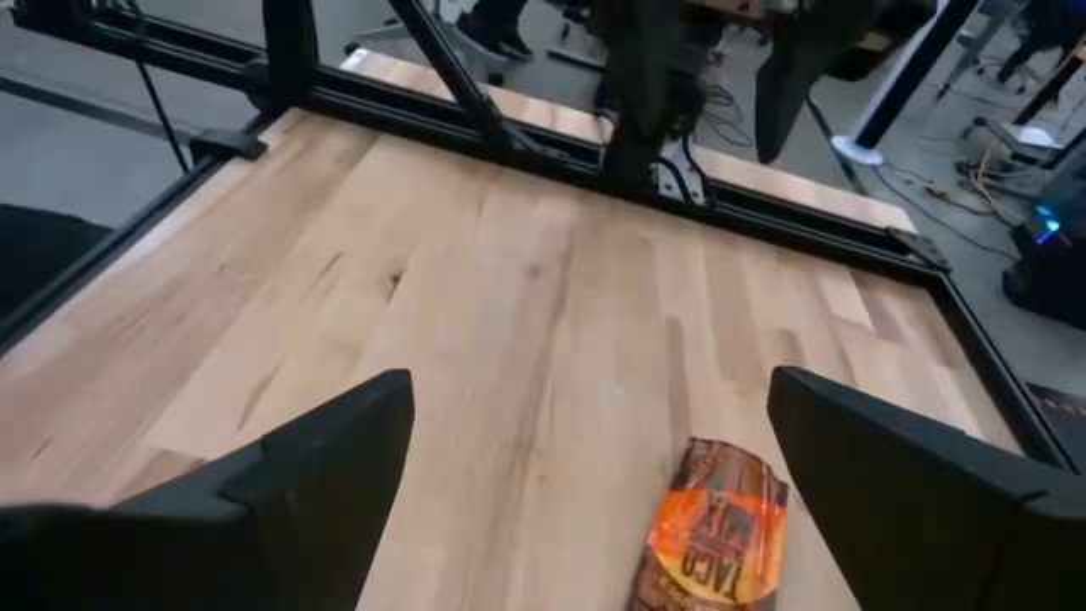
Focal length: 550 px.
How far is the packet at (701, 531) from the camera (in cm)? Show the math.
Physical size ≈ 7.9 cm
Opposite edges: (654, 520), (782, 552)
Size in pixels = √((782 − 654)² + (552 − 520)²) = 132 px
Depth = focal length × physical size ÷ size in pixels = 550 × 7.9 ÷ 132 = 32.9 cm
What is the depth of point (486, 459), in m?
0.340
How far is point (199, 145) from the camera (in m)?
0.480
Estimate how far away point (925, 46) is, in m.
2.490
